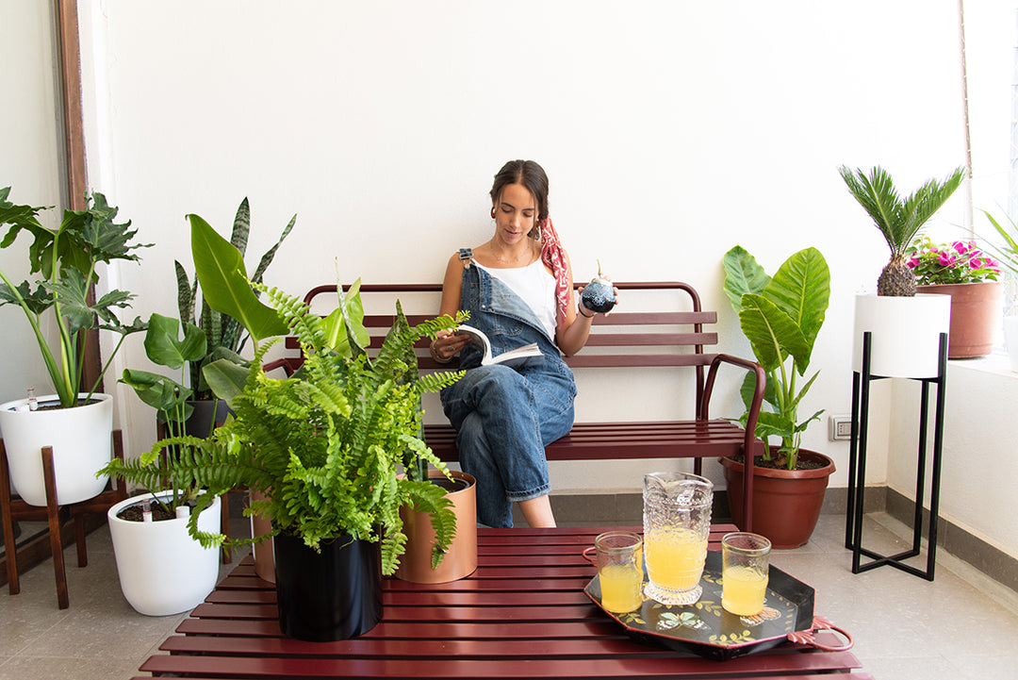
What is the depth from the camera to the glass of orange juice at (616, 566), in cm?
106.0
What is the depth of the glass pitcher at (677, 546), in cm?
110.4
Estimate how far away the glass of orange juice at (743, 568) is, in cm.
104.2
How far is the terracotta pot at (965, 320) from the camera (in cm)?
243.9
